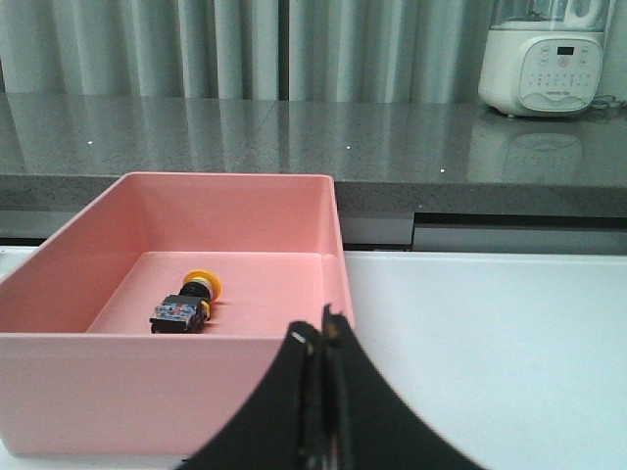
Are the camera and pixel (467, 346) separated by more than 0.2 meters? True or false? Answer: true
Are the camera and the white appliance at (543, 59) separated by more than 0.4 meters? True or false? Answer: true
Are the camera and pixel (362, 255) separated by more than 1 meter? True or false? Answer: false
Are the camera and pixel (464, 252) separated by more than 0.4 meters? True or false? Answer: true
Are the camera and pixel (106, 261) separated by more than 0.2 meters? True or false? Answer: true
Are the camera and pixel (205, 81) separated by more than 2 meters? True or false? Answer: false
